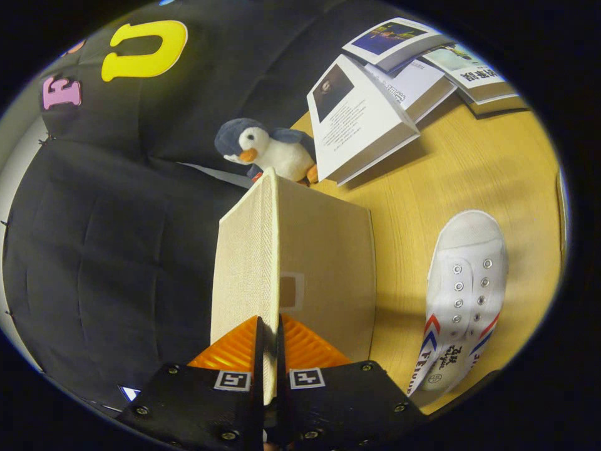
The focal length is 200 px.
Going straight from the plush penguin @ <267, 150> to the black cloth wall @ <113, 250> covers 79.0 cm.
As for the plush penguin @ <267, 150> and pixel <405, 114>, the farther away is the plush penguin @ <267, 150>.
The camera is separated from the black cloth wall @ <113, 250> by 58.4 cm.
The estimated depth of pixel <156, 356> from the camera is 54.6 cm.
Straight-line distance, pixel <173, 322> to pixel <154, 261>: 31.7 cm.
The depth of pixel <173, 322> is 65.2 cm.
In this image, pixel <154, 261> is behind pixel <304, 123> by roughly 14.2 cm.
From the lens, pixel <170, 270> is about 71.9 cm away.
